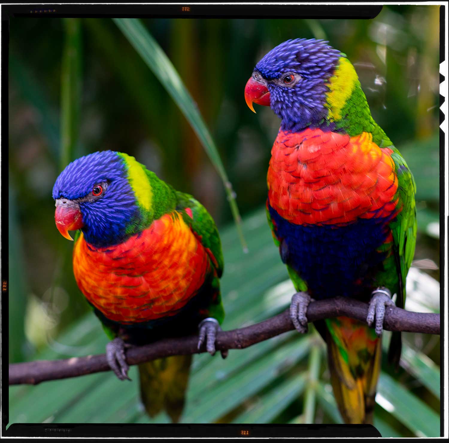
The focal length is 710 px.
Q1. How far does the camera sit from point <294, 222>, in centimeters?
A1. about 42.7 centimeters

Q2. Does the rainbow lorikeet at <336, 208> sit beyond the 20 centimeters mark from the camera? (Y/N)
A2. Y

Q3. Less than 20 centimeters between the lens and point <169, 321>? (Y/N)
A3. N

